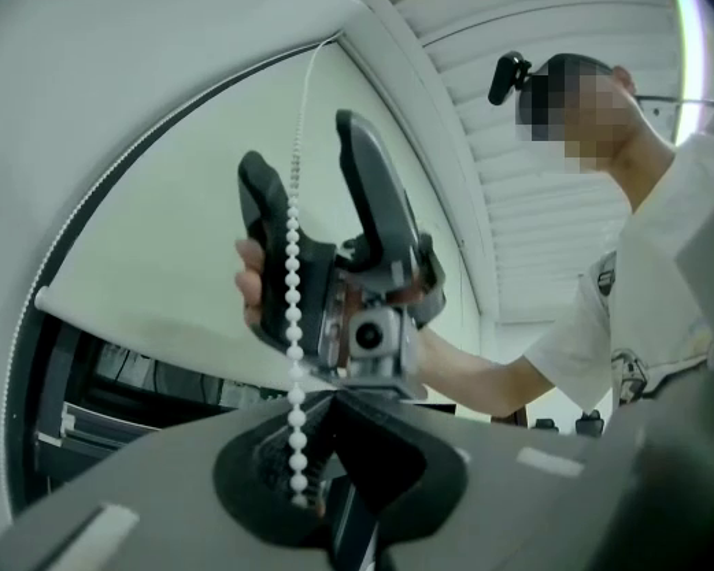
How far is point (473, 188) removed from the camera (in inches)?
52.07

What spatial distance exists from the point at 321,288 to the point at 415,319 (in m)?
0.071

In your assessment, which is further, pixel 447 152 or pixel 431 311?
pixel 447 152

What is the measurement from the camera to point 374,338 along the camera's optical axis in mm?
127

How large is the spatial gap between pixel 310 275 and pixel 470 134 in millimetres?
1626

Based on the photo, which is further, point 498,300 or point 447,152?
point 498,300

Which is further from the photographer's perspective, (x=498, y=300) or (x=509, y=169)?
(x=498, y=300)

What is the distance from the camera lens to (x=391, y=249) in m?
0.124

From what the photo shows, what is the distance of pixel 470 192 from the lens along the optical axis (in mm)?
1298

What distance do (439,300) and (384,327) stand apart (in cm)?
4.8

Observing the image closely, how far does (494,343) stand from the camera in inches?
101.83

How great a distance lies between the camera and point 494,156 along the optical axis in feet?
4.027

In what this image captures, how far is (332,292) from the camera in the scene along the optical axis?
0.474ft

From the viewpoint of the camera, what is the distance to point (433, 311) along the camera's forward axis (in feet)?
0.480

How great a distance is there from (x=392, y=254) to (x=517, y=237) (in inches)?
89.25

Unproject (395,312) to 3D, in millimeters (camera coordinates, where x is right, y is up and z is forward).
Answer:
(24, -17, 130)

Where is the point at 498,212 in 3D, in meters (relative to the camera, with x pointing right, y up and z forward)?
(1.234, 0.633, 1.602)
